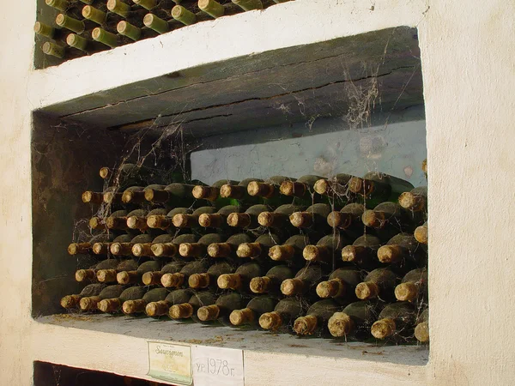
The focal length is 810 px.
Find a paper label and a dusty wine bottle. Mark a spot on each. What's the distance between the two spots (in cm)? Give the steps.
Paper label: at (170, 362), depth ≈ 192.6 cm
Dusty wine bottle: at (354, 320), depth ≈ 178.1 cm
Offset across the image ≈ 43.9 cm
Depth offset = 192.6 - 178.1 = 14.5 cm
Total distance = sqrt(offset across the image^2 + depth offset^2) = sqrt(43.9^2 + 14.5^2) = 46.2 cm
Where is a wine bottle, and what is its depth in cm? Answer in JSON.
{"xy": [378, 188], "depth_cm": 198.5}
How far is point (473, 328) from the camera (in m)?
1.54
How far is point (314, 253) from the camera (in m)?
1.84
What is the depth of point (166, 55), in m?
1.98
